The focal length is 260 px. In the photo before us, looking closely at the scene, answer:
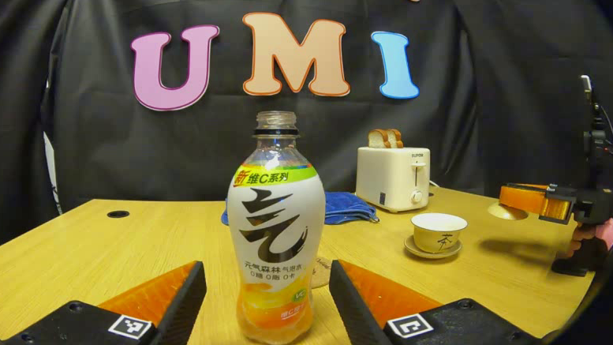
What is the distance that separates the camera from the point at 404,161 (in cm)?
56.1

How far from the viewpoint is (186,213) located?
0.56m

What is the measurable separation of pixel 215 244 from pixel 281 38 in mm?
696

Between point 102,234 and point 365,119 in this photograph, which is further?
point 365,119

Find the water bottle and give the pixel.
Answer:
(275, 237)

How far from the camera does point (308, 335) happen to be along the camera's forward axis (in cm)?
18.5

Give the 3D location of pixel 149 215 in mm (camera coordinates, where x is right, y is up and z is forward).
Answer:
(-368, -123, 510)

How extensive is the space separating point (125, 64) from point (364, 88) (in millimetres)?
839

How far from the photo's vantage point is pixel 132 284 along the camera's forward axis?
0.742 ft

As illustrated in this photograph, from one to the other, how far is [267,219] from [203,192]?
2.221 feet

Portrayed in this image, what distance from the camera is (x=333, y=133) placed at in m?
0.82

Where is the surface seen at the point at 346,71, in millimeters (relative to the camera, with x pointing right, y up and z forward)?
(147, 386, 792)

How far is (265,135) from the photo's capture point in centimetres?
16.1

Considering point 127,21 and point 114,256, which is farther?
point 127,21

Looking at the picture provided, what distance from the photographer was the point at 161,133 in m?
0.68

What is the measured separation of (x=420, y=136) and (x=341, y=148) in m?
0.32

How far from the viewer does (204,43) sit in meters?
0.65

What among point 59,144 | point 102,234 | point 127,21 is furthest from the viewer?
point 127,21

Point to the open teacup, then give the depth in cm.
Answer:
(439, 232), 30.8 cm
